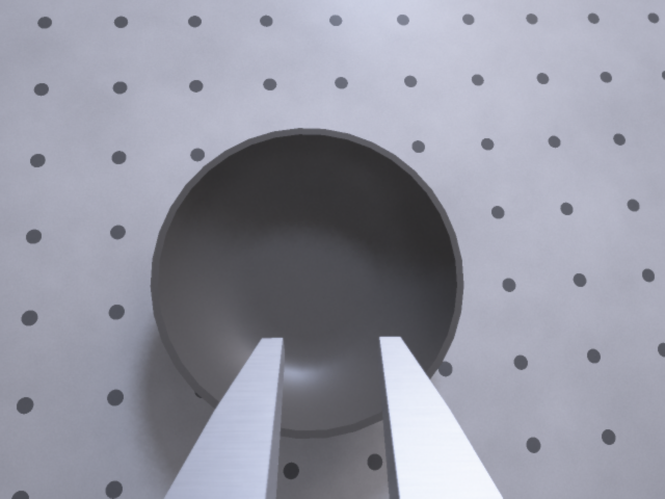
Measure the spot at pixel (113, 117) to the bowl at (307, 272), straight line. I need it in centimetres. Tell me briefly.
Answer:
My estimate is 12.5 cm.
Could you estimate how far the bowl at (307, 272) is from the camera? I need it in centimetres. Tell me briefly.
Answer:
Approximately 21.8 cm.
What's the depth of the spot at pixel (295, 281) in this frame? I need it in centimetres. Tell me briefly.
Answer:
Somewhere near 21.6 cm.
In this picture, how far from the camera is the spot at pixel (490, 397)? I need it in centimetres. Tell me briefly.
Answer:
21.7 cm, roughly.
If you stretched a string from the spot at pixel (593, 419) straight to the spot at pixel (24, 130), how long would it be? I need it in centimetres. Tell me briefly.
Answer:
Roughly 31.0 cm in a straight line.
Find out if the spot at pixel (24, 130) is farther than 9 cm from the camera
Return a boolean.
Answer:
true
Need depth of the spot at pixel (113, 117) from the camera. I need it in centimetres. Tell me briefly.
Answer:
It's about 22.9 cm away.
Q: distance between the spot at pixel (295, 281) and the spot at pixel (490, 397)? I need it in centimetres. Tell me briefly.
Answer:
Best guess: 10.8 cm.
